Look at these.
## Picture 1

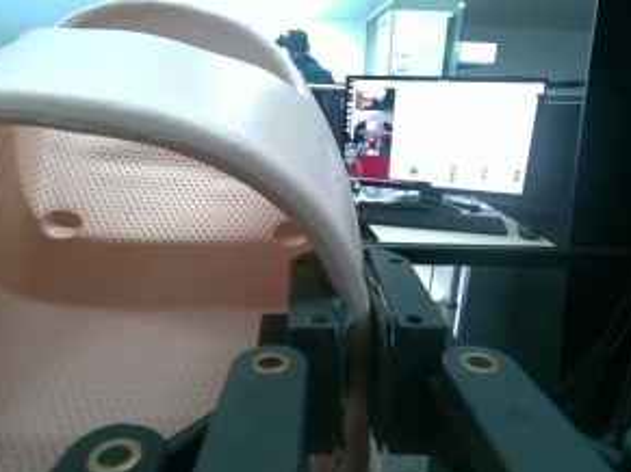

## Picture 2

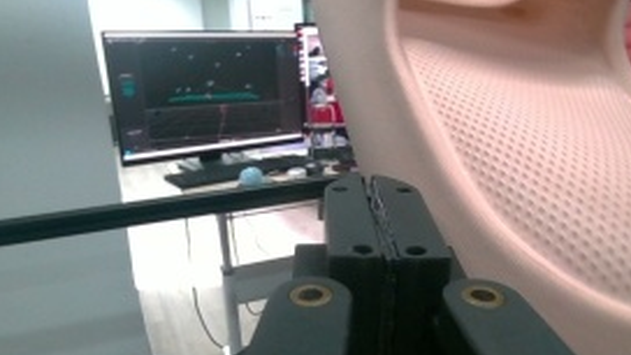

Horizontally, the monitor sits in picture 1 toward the right.
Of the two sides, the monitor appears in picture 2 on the left.
